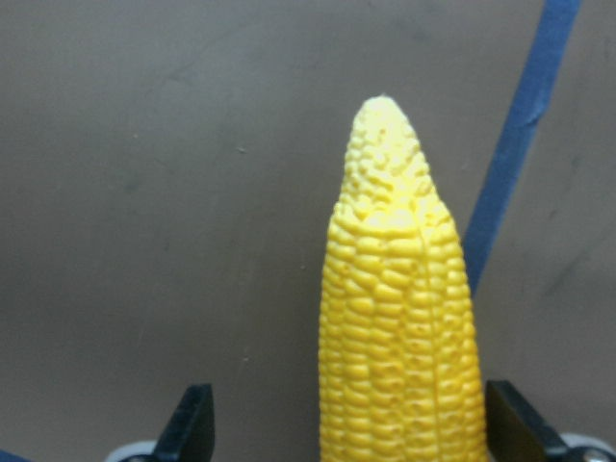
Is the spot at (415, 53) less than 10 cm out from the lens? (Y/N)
N
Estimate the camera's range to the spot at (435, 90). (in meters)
0.149 m
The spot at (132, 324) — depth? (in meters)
0.172 m
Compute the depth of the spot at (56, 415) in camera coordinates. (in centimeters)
18.1 cm
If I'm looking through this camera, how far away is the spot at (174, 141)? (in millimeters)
161 mm
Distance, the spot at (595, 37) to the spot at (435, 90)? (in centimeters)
5.2 cm
